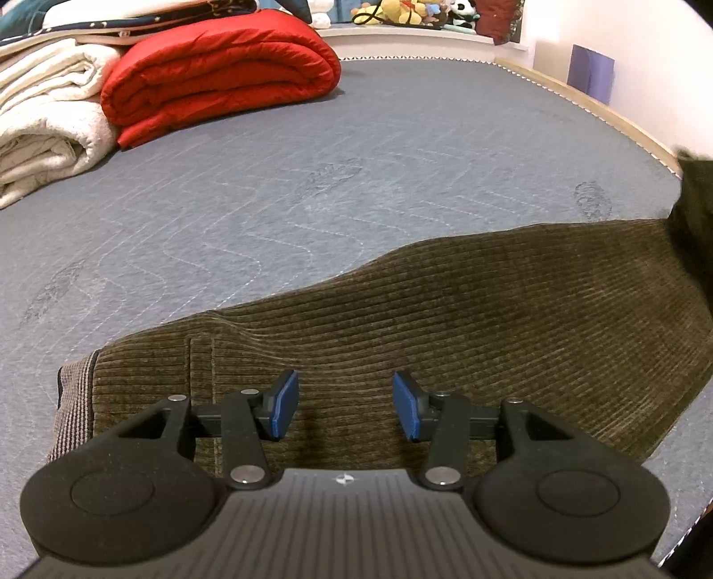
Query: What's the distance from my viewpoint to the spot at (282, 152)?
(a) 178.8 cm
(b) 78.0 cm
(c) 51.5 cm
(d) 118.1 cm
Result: c
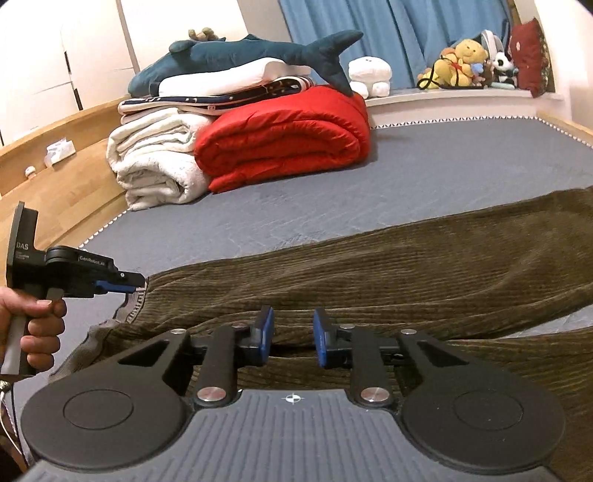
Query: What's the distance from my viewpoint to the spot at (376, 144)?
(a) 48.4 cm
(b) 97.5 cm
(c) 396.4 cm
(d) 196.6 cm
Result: b
